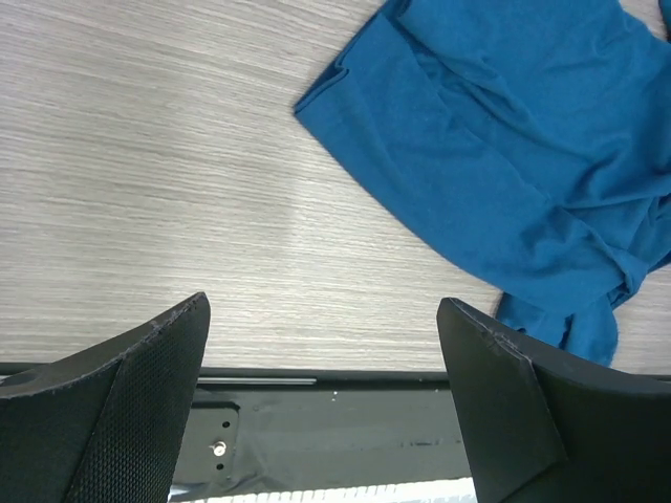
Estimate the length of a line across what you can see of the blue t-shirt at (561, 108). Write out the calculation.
Real size ≈ 28.0 cm
Edge pixels: (437, 251), (638, 21)
Size in pixels = √((638 − 437)² + (251 − 21)²) = 305 px
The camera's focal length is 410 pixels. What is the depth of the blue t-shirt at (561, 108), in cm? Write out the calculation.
Distance from the camera = focal length × real size ÷ size in pixels = 410 × 28.0 ÷ 305 = 37.6 cm
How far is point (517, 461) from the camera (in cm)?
9.0
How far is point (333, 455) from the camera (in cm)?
38.4
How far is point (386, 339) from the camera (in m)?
0.38
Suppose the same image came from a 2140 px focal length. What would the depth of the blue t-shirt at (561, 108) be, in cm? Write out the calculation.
Distance from the camera = focal length × real size ÷ size in pixels = 2140 × 28.0 ÷ 305 = 196.5 cm
